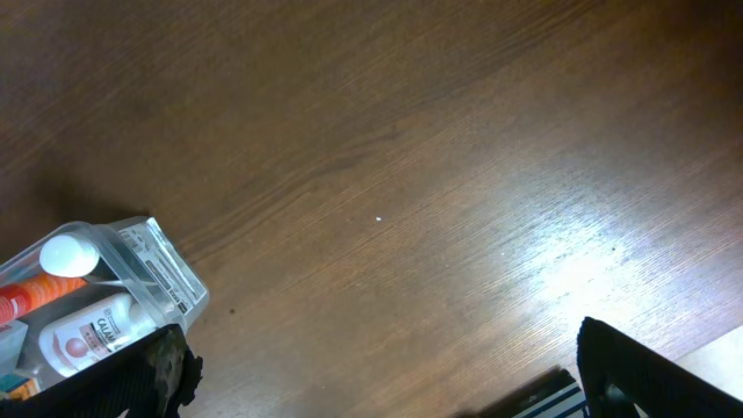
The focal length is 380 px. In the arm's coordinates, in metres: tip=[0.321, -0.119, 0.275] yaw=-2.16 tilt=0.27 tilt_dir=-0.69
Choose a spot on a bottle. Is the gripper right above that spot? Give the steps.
Bottle: at (27, 295)
Spot straight below the gripper: (361, 196)
Offset right in the image ~ -0.271 m
Offset up in the image ~ -0.071 m
Image right, in the arm's axes = (cos(yaw), sin(yaw)) = (cos(-2.16), sin(-2.16)) = (-0.556, -0.831)
Image up, in the arm's axes = (-sin(yaw), cos(yaw)) = (0.831, -0.556)
Move = offset right * image right + offset up * image up = -0.271 * (-0.556, -0.831) + (-0.071) * (0.831, -0.556) = (0.092, 0.265) m
New position = tip + move = (0.321, -0.119) + (0.092, 0.265) = (0.413, 0.146) m
Distance to move = sqrt(0.092**2 + 0.265**2) = 0.281 m
Lined up (within 0.02 m)? 0.281 >= 0.02, so no
